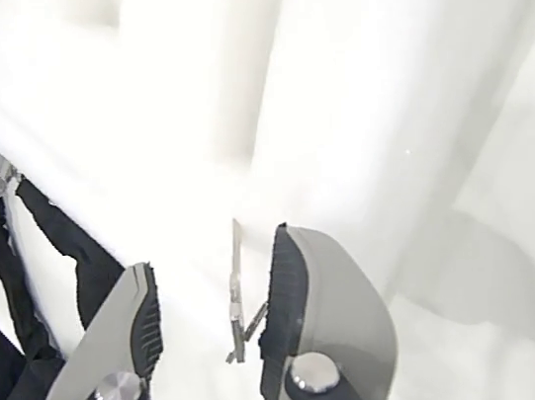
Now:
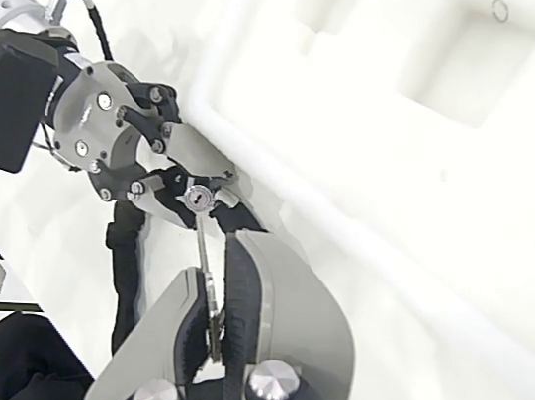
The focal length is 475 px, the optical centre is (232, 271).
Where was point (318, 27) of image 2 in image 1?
out of view
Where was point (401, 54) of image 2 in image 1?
out of view
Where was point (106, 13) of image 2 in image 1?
out of view
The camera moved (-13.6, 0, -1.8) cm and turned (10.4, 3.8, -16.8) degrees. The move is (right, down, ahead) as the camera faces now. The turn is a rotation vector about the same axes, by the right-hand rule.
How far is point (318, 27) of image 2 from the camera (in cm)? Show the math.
In image 1: out of view, so can't triangulate
Depth by eye ≈ 26.6 cm
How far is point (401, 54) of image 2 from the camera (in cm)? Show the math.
In image 1: out of view, so can't triangulate
Depth by eye ≈ 22.8 cm
